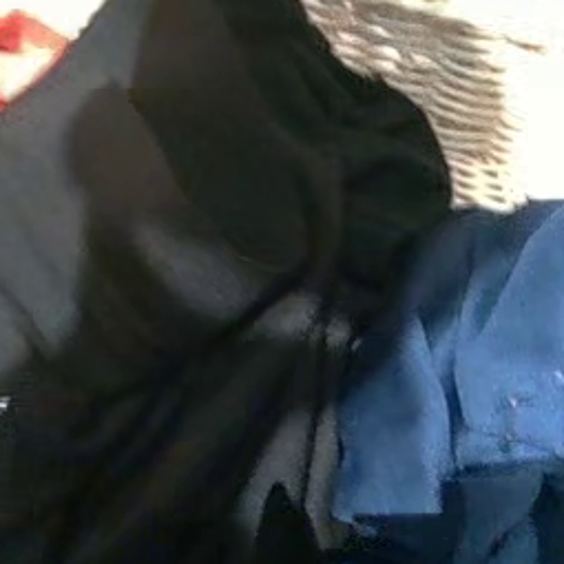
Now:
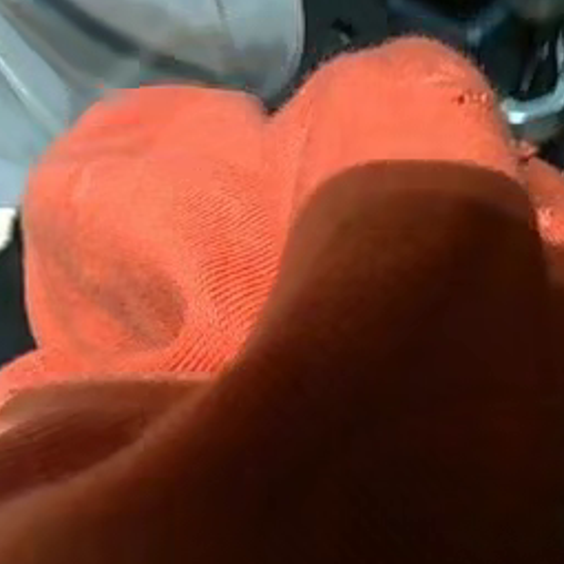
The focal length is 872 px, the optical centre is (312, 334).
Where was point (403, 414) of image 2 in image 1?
moved
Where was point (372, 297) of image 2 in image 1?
moved
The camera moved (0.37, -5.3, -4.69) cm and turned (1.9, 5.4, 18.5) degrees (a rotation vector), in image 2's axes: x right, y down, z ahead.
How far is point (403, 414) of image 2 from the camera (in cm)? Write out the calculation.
Match in image 1: it moved, so can't triangulate
Estimated depth ≈ 7.2 cm
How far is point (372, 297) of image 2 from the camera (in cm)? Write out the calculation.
Match in image 1: it moved, so can't triangulate
Estimated depth ≈ 7.3 cm
